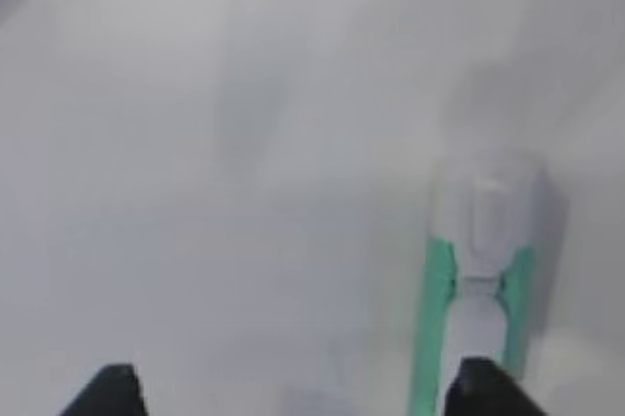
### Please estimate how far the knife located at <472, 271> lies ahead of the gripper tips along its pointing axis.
approx. 1.9 cm

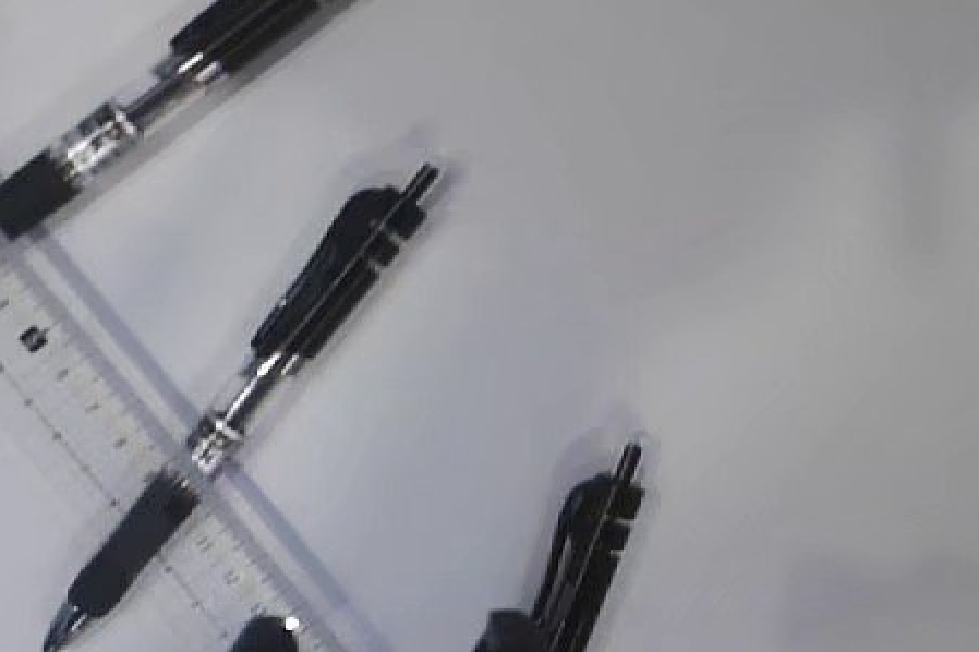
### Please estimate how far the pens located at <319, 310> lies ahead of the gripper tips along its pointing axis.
approx. 12.8 cm

